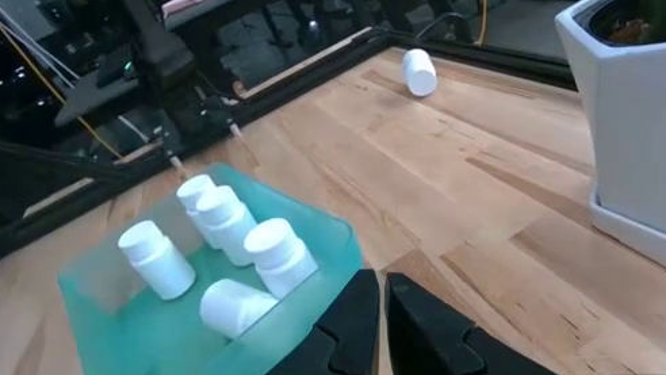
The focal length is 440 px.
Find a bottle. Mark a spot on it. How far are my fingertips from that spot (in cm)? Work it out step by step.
Where the fingertips would meet: pixel (387, 287), depth ≈ 10.9 cm
Bottle: pixel (157, 260), depth ≈ 39.2 cm
Forward = object depth − fingertip depth = 39.2 − 10.9 = 28.3 cm
Right of the fingertips ≈ -18.0 cm
Down from the fingertips ≈ 2.5 cm
Straight-line distance = √(forward² + right² + down²) = √(28.3² + (-18.0)² + 2.5²) = 33.6 cm
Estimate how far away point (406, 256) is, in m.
0.343
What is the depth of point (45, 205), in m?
0.732
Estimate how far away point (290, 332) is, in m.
0.264
